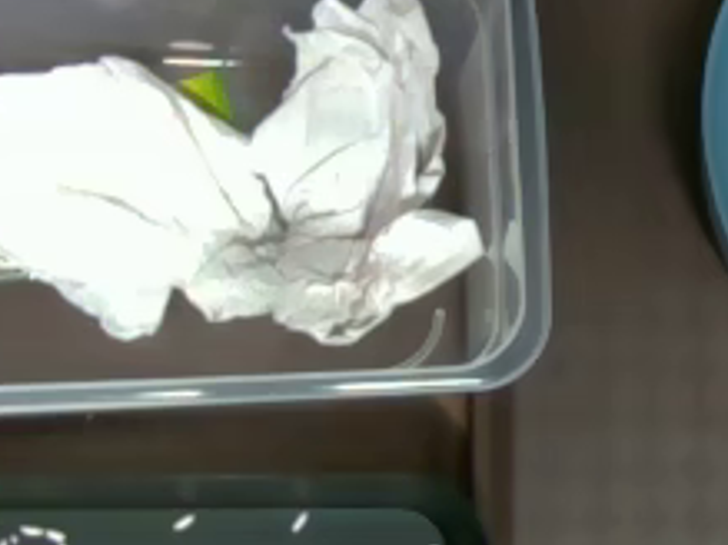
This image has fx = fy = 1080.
1. Quick check: how far is the spot at pixel (78, 347) from the spot at pixel (161, 111) (millimeters)? Just the number.
78
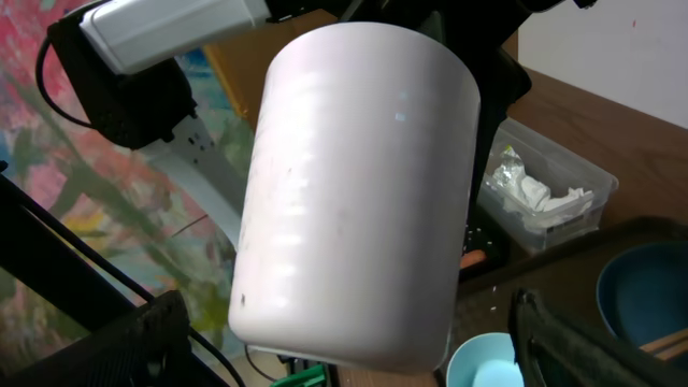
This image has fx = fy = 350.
2. Quick check: how far is the spot at pixel (315, 318) from the spot at pixel (409, 88) (millimeters)? Just the number.
61
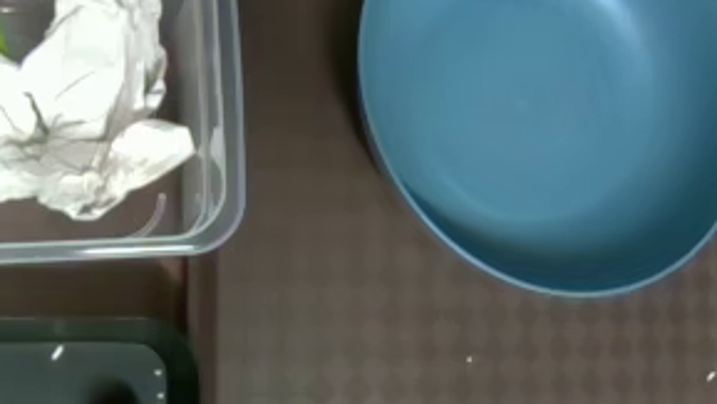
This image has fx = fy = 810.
3. Quick check: how far is the spot at pixel (423, 149) from the spot at pixel (276, 318) (millimeters)? Just the number.
110
